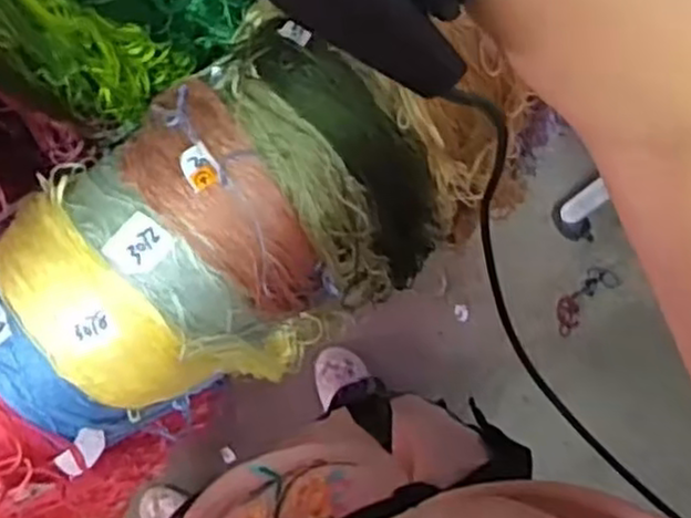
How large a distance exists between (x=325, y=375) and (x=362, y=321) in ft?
0.437

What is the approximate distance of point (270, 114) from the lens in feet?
1.243

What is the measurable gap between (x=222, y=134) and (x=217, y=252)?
56 millimetres

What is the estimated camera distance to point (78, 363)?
1.212ft

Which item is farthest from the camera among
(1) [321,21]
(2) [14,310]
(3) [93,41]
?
(3) [93,41]

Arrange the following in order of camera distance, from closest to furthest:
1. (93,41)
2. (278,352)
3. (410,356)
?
(93,41) < (278,352) < (410,356)

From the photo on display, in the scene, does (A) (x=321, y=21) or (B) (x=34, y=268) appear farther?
(B) (x=34, y=268)

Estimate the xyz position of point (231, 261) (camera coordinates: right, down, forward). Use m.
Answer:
(-0.054, 0.001, 0.384)

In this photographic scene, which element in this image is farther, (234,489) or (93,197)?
(234,489)

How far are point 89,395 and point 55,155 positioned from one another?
0.216m

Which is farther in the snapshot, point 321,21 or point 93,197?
point 93,197

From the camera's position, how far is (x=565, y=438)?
52.23 inches

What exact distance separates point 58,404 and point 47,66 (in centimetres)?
18.6

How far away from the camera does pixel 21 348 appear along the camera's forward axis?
365 millimetres

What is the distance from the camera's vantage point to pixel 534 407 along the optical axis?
1343mm

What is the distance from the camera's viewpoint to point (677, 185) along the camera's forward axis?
26.6 centimetres

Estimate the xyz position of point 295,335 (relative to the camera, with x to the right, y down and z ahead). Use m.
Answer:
(-0.038, 0.059, 0.614)

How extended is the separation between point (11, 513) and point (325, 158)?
24.0 cm

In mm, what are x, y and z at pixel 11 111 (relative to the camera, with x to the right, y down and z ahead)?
(-202, -89, 486)

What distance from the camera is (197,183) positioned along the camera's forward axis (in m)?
0.371

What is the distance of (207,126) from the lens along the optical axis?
37.8 centimetres

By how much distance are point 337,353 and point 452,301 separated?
21.9 cm

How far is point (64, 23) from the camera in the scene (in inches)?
17.04
